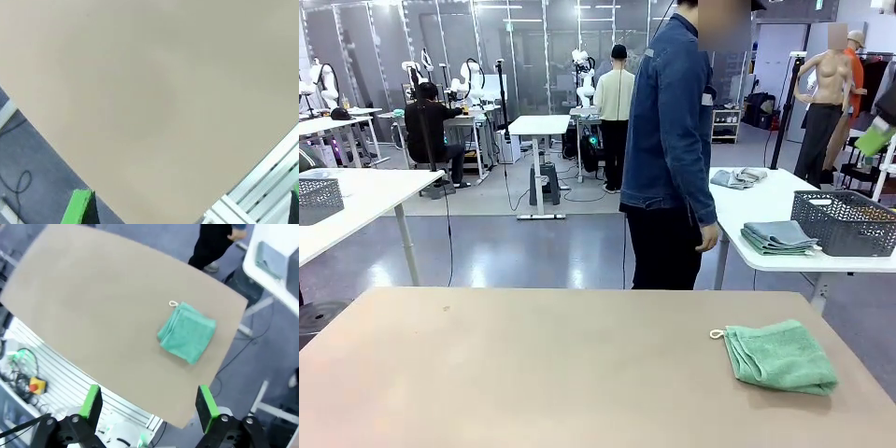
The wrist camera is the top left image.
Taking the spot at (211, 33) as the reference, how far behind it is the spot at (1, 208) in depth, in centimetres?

The distance from the camera to the spot at (1, 208) exceeds that to the spot at (211, 33) by 108.9 cm.

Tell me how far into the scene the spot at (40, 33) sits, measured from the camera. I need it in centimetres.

The distance between the lens and the spot at (40, 33) is 68.3 cm.

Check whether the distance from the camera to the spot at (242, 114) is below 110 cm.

Yes.

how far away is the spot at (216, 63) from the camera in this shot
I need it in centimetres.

Looking through the camera, the spot at (216, 63) is about 61.5 cm away.

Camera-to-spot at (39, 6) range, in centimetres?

The z-distance from the camera to the spot at (39, 6) is 68.2 cm.

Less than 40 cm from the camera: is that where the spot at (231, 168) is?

No.

